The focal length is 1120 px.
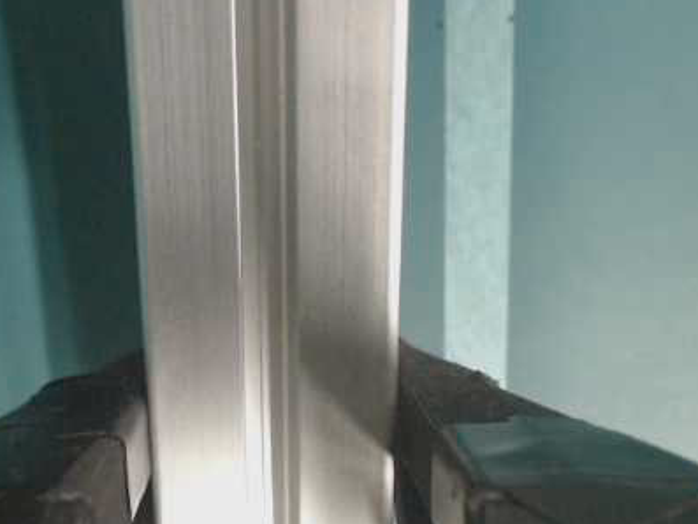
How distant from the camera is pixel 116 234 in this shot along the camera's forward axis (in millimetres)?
205

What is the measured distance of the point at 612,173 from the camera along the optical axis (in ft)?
0.67

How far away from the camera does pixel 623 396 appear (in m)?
0.21

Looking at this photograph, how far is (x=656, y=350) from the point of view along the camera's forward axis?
0.697 ft

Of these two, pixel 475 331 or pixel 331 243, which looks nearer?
pixel 331 243

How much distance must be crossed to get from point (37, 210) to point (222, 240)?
9.2cm

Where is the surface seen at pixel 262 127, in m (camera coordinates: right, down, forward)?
(-0.009, -0.014, 0.119)

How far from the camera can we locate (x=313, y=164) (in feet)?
0.39

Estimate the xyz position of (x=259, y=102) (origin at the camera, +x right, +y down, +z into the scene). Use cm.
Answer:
(-0.9, -1.7, 11.8)

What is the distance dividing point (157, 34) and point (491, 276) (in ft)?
0.35

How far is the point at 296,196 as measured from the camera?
0.396 ft

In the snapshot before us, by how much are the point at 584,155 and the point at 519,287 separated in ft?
0.09

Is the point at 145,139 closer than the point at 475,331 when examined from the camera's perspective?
Yes

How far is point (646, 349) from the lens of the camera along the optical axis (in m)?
0.21

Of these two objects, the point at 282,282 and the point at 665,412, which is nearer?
the point at 282,282

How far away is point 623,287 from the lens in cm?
20.9

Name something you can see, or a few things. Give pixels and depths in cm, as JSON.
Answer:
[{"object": "rail", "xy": [264, 250], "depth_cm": 12.3}]

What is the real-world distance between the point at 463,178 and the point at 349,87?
88 mm
